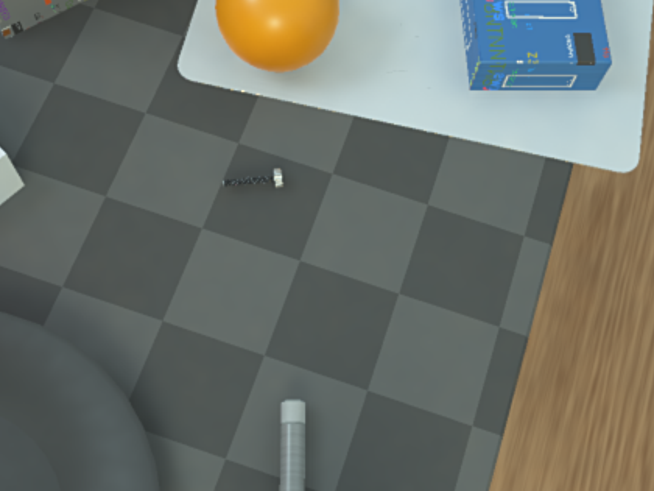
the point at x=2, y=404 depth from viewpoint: 39.0 centimeters
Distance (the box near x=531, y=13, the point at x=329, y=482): 26.8 centimeters
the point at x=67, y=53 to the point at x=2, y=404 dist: 19.5 centimeters
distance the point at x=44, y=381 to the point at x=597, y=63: 32.1 centimeters
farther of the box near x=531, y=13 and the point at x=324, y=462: The box near x=531, y=13
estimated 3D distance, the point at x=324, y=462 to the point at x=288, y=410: 3.0 centimeters
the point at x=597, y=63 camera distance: 45.9 centimeters
